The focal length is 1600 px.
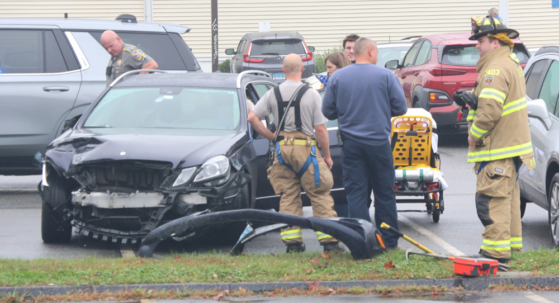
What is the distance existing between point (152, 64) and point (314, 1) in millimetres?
35210

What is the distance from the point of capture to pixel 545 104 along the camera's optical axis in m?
14.9

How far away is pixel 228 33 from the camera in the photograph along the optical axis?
177ft

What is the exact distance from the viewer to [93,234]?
1348cm

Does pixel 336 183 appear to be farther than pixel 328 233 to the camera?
Yes

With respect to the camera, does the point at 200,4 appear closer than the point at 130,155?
No

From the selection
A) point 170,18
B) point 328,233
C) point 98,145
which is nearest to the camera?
point 328,233

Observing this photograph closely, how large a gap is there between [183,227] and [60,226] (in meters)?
2.58

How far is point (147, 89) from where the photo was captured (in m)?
16.1

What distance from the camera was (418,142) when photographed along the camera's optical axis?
53.8ft

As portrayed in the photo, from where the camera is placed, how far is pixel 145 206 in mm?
13070

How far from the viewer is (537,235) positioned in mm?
15414

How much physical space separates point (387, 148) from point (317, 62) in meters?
34.7

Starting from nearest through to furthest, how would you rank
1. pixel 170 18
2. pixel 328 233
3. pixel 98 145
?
1. pixel 328 233
2. pixel 98 145
3. pixel 170 18

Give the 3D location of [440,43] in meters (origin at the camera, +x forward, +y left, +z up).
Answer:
(27.11, -2.74, 1.83)

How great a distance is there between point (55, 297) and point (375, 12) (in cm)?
4488

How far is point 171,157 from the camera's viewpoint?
13.3 m

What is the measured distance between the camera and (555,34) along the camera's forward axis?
55.5m

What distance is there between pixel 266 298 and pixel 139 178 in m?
3.01

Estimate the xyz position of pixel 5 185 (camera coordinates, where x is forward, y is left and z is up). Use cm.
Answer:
(2209, 379, -48)

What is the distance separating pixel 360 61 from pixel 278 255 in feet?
5.76

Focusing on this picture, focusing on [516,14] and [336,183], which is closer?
[336,183]

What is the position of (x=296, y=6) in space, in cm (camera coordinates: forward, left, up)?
(5422, -58, 493)
